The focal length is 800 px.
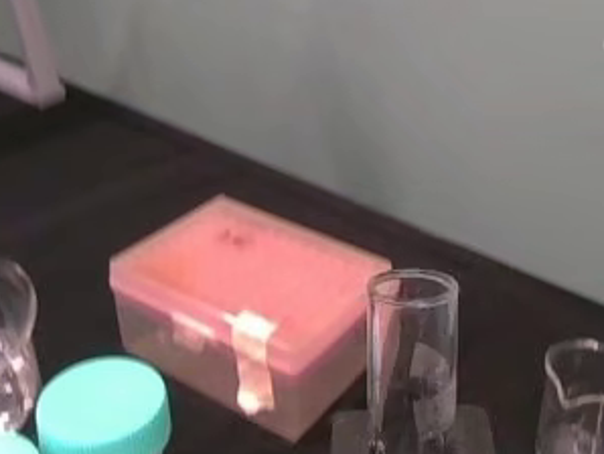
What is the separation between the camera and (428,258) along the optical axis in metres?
0.504

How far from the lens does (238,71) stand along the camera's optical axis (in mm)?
1012

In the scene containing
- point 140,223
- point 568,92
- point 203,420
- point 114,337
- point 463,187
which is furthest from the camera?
point 463,187

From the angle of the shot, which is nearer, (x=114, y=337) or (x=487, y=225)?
(x=114, y=337)

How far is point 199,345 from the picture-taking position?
0.380 m

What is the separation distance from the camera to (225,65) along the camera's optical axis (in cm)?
102.3

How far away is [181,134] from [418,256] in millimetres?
241

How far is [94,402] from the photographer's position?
222 mm

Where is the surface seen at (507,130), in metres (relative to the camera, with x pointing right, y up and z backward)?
(0.205, 0.096, -0.779)

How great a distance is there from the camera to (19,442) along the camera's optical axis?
0.692 feet

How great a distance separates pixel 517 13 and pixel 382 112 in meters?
0.211

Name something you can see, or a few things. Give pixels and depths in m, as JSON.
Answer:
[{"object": "tube", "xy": [414, 345], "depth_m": 0.153}]

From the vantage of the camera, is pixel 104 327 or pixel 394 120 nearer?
pixel 104 327

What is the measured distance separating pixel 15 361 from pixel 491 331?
269mm

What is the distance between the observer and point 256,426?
384mm

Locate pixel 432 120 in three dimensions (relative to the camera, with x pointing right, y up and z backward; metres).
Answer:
(0.140, 0.114, -0.838)

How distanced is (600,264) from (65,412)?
0.659 m

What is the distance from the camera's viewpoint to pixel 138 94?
3.863 ft
